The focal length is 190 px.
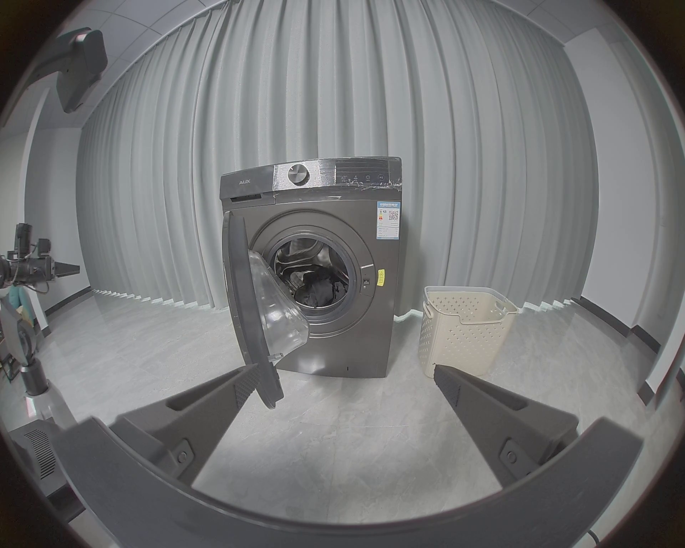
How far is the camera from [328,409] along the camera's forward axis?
600mm

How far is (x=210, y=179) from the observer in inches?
39.16

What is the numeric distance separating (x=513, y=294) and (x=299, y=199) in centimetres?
158.6

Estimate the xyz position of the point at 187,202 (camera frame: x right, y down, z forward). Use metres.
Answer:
(-1.117, -0.516, 1.038)

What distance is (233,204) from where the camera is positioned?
0.539m

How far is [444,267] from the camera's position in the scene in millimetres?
1084

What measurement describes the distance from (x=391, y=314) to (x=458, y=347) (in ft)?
1.063

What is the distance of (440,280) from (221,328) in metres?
1.474

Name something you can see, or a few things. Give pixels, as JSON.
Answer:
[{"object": "open door", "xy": [245, 307]}]

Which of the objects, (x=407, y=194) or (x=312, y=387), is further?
(x=407, y=194)

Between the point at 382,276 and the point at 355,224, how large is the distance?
0.178m

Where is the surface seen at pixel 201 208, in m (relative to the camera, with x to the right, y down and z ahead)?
(-0.959, -0.447, 1.028)

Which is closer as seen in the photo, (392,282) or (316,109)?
(392,282)

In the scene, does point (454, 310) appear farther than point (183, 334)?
No

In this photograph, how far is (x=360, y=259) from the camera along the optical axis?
56.8cm

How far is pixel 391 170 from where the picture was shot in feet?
1.515

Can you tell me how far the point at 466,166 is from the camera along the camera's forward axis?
2.833 feet

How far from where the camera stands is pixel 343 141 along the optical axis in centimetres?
86.6
